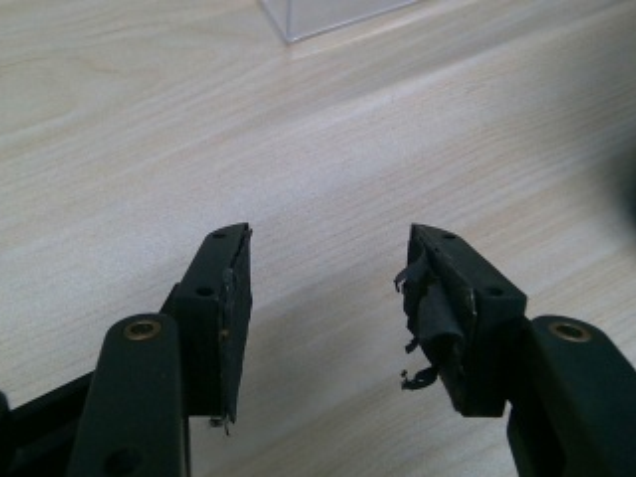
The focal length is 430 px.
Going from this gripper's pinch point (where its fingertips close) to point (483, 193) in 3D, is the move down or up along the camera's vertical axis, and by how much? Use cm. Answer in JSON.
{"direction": "up", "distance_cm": 2.2}

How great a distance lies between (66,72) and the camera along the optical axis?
0.150 metres

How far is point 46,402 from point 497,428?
10.8cm

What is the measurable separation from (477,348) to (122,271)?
0.101 metres

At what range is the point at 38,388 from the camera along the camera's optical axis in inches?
4.35

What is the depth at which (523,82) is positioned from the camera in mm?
167

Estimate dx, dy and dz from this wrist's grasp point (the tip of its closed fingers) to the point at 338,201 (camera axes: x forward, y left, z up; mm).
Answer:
(26, -3, 19)

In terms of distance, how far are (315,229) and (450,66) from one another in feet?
0.284

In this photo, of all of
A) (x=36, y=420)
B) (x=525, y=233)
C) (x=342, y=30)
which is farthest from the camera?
(x=342, y=30)

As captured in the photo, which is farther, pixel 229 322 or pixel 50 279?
pixel 50 279

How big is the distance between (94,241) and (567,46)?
190mm

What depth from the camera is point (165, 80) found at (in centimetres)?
15.2

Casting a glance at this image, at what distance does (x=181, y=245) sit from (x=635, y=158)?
15.9cm

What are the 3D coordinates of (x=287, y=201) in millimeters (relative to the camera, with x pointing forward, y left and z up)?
(138, 10, 12)

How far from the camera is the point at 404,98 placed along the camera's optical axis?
0.521 ft

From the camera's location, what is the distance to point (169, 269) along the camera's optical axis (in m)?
0.126

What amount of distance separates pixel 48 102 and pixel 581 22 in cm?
20.9

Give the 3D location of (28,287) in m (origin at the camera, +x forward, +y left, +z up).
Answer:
(0.120, 0.084, -0.014)

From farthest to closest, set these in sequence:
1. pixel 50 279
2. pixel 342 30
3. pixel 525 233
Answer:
pixel 342 30
pixel 525 233
pixel 50 279

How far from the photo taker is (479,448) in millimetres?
116

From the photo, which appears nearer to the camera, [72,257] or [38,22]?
[72,257]

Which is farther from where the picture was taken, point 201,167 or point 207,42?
point 207,42

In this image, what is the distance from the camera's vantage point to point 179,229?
13.1 cm

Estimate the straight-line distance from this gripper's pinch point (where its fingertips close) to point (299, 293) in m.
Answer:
0.018

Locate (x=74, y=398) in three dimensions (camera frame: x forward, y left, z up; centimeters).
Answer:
(7.1, 4.2, -2.7)

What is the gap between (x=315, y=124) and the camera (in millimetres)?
151

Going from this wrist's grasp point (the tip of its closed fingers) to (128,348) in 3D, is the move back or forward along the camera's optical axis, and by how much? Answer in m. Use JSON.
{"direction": "back", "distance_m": 0.044}
